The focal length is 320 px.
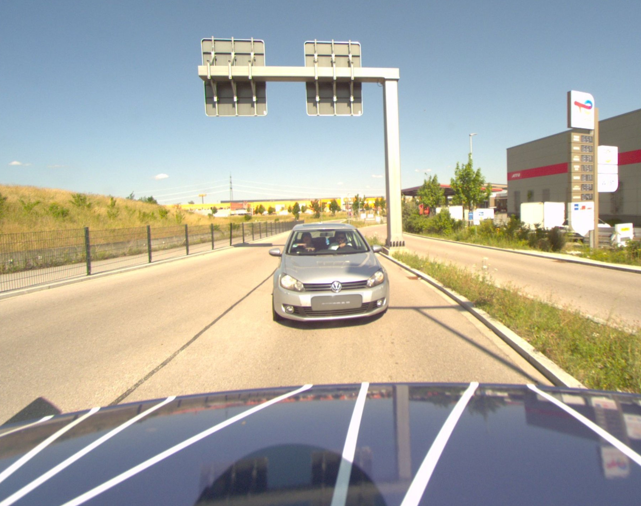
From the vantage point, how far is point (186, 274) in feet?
36.2

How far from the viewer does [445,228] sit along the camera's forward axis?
2191 centimetres

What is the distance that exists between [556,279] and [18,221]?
25.6 m

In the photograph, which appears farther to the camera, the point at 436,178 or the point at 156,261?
the point at 436,178

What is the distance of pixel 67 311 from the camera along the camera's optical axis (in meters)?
7.07

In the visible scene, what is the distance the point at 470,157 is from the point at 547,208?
19.5 feet

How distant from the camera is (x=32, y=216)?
21.6 m

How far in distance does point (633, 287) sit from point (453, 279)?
14.1ft

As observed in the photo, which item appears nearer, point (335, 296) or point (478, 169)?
point (335, 296)

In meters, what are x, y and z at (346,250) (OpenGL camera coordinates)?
(0.57, 0.07, -6.50)

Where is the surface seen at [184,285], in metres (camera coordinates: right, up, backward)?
(-3.45, -0.79, -9.18)

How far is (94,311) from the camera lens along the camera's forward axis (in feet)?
22.6

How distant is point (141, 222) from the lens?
3074 cm

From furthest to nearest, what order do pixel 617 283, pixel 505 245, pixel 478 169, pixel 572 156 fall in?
pixel 478 169 > pixel 505 245 > pixel 572 156 > pixel 617 283

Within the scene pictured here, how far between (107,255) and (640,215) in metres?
34.8

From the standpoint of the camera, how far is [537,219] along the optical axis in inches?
747

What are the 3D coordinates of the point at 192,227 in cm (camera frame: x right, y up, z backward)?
(-1388, 308, -3862)

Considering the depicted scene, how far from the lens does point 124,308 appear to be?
703 centimetres

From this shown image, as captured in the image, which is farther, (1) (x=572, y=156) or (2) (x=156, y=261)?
(2) (x=156, y=261)

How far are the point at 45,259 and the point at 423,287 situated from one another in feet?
47.3

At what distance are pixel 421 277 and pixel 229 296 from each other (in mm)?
4744

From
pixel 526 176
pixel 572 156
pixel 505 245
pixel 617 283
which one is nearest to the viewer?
pixel 617 283

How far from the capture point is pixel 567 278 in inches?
299
